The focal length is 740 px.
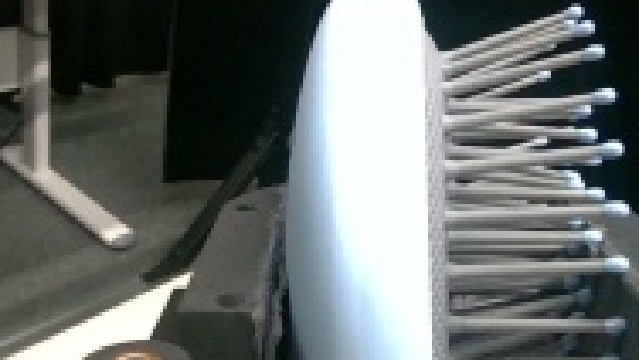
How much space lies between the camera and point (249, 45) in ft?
5.267

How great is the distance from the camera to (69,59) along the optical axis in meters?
2.237

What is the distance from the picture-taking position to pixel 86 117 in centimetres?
221.4

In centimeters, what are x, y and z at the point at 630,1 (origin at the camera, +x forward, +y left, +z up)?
(120.1, -51.5, 29.5)

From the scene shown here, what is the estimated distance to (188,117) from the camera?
5.543 ft

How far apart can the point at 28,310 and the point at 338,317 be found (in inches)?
61.12

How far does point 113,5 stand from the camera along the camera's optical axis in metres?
2.236

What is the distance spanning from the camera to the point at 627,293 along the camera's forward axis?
7.9cm

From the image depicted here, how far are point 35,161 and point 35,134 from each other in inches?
2.84

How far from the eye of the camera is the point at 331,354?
0.241 ft

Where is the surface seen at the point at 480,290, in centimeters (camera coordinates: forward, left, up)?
(8.8, -2.0, -1.3)

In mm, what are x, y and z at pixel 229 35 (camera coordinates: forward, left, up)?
(1598, 189, 307)

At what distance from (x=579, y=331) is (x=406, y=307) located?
23 millimetres

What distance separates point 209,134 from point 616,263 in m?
1.656

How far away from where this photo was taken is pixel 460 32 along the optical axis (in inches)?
56.63

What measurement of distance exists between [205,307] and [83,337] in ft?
1.683

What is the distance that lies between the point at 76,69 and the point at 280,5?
3.137 ft

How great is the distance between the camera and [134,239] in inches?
68.63
